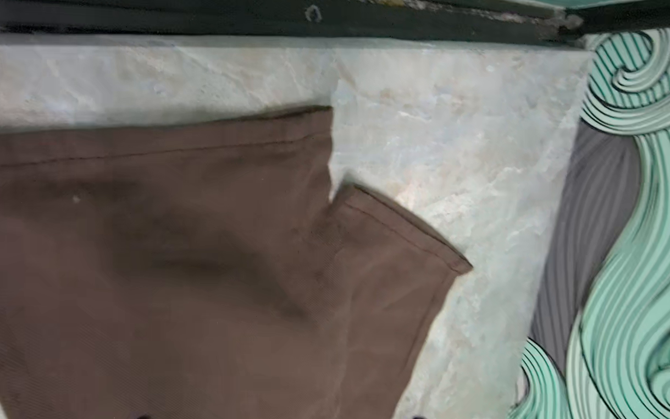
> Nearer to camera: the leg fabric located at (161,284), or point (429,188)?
The leg fabric located at (161,284).
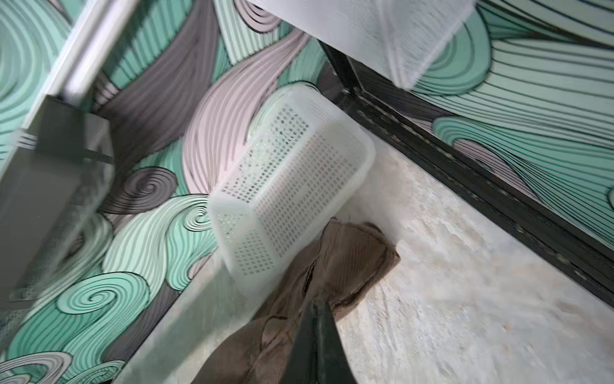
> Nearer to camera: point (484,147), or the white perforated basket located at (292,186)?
Point (484,147).
